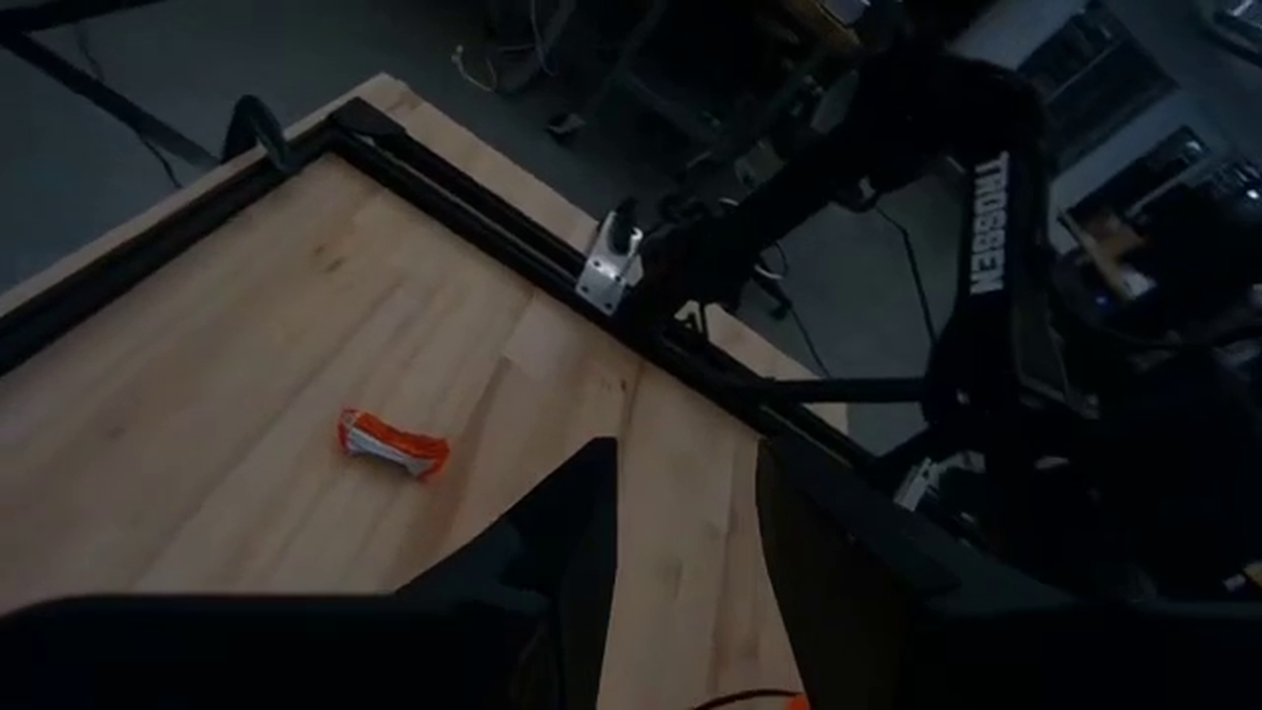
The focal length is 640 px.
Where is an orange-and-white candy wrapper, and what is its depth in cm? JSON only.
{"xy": [369, 436], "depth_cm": 47.0}
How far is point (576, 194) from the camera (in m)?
2.59
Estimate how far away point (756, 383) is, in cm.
75.9
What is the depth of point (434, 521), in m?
0.47
